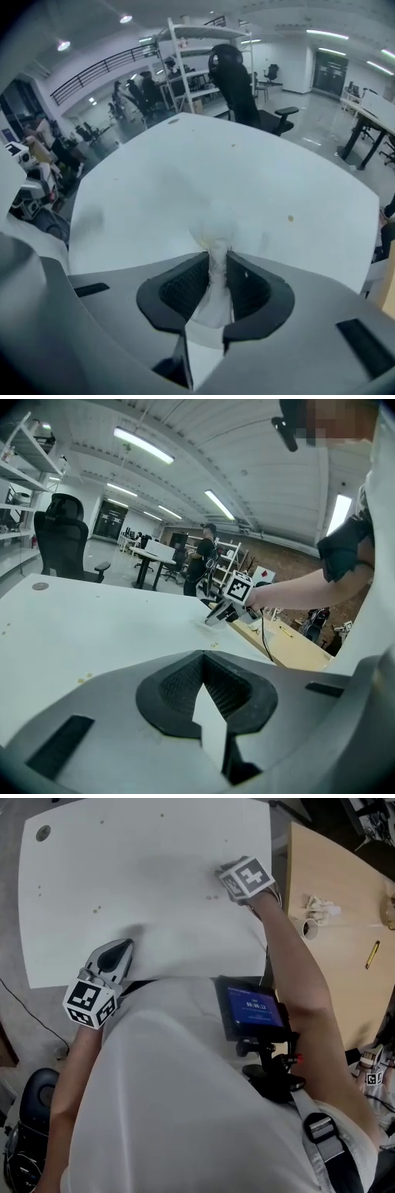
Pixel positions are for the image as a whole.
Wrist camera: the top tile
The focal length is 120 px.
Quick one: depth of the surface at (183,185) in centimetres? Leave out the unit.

22.1

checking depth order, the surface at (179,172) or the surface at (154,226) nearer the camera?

surface at (154,226)

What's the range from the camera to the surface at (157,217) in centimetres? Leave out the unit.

19.6

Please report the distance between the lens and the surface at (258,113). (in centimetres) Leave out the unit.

67.5

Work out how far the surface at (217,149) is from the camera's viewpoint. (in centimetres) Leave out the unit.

25.6

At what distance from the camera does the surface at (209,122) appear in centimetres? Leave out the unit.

36.3

